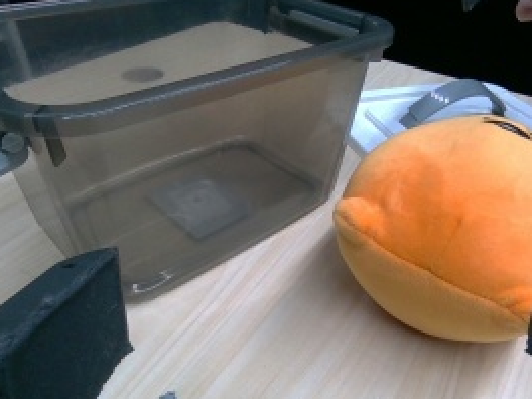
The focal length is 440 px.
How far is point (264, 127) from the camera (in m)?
0.242
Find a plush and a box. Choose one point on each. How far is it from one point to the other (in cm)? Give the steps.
Plush: pixel (458, 204), depth ≈ 19.7 cm
Box: pixel (158, 105), depth ≈ 17.6 cm
Gap in the image plane ≈ 13.5 cm
Depth gap = 19.7 − 17.6 = 2.1 cm
Straight-line distance = √(gap in the image plane² + depth gap²) = √(13.5² + 2.1²) = 13.7 cm
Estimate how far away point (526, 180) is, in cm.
20.4
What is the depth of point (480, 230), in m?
0.192
